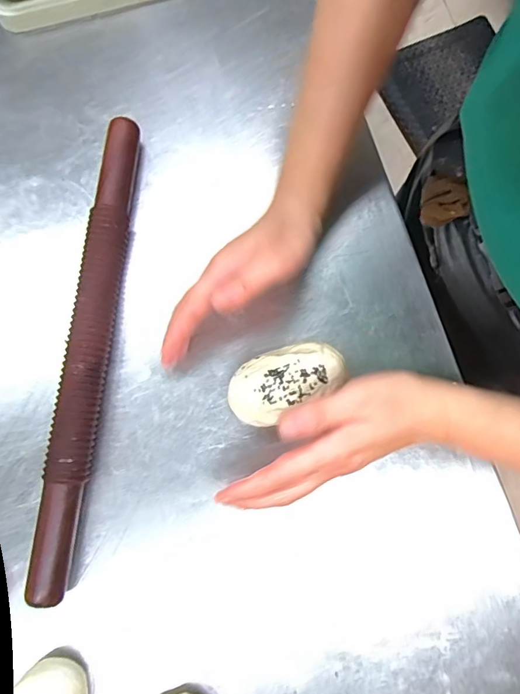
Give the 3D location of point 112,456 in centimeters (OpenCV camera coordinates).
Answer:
(-12.1, 9.0, 37.9)

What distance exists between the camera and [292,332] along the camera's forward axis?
405 millimetres

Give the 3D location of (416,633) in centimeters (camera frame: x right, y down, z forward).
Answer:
(12.3, 22.5, 36.3)

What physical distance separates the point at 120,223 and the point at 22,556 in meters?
0.281

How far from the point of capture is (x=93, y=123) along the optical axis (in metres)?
0.440

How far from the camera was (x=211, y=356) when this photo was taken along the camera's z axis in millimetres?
398

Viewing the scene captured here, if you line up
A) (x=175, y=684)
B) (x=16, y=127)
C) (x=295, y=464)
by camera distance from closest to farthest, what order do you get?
(x=295, y=464)
(x=175, y=684)
(x=16, y=127)

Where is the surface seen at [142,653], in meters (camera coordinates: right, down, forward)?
(-0.091, 0.237, 0.357)

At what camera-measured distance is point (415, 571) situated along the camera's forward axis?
39.0 cm

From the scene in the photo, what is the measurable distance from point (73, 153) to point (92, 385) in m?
0.228

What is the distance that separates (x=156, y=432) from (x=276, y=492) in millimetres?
127

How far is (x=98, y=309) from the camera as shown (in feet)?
1.215

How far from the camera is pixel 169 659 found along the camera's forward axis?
356 millimetres

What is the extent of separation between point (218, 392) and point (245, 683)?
0.222 meters

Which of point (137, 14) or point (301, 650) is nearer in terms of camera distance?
point (301, 650)

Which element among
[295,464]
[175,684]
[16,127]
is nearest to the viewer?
[295,464]

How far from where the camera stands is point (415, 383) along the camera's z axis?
0.298 metres

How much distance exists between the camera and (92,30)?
462 millimetres

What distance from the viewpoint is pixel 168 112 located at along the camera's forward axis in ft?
1.459

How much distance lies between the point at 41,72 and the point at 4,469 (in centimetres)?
37.7

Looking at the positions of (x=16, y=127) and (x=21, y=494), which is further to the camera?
(x=16, y=127)

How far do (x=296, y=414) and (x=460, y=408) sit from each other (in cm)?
10.5
